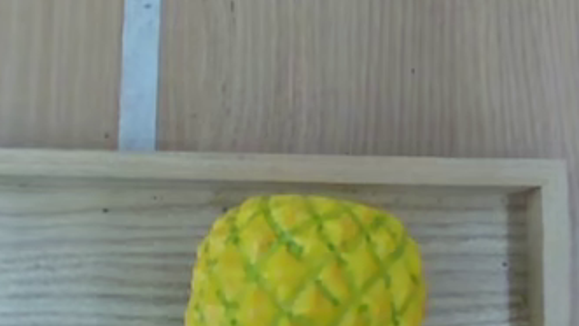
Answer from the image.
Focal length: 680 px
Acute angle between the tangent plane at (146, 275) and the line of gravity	90 degrees
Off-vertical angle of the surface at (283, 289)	79 degrees
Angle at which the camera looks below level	78 degrees
